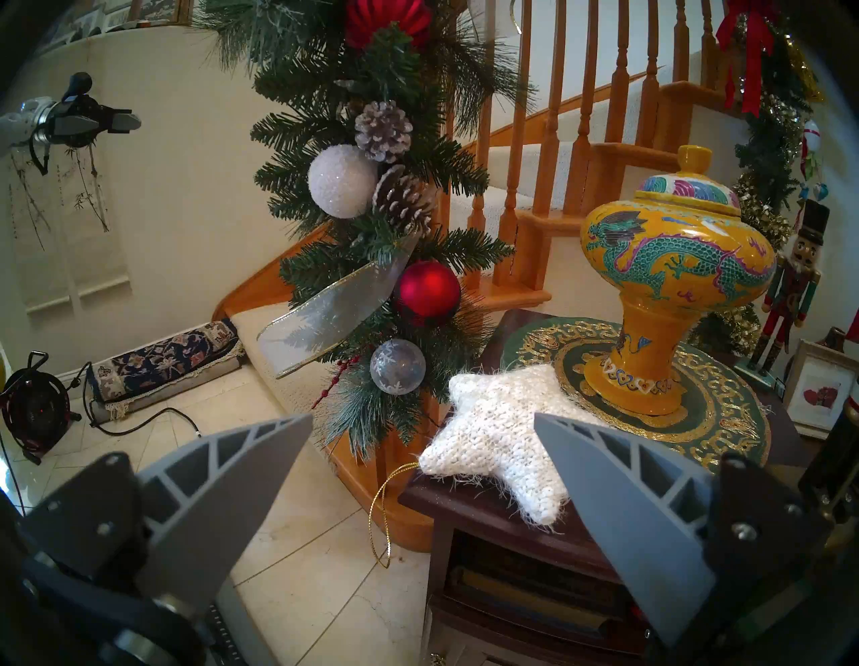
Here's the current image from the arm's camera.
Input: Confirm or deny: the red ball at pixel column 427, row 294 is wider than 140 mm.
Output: No.
